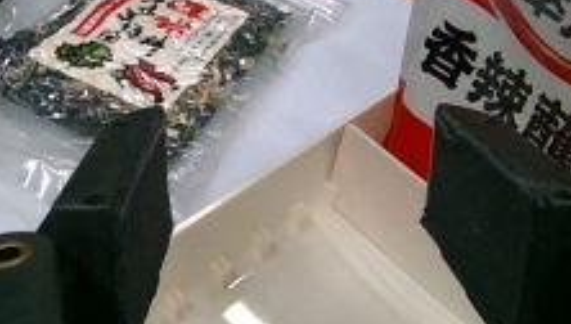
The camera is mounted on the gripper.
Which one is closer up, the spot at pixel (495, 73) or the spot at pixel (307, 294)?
The spot at pixel (495, 73)
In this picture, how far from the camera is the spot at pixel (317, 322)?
25.8 centimeters
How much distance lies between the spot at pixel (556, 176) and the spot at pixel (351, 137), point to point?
18.3 centimeters
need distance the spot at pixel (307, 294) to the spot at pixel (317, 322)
1.4 centimeters
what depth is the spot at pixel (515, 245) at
7.8 centimeters
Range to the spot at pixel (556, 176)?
7.9 centimeters
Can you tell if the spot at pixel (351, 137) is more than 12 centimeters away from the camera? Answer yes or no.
Yes
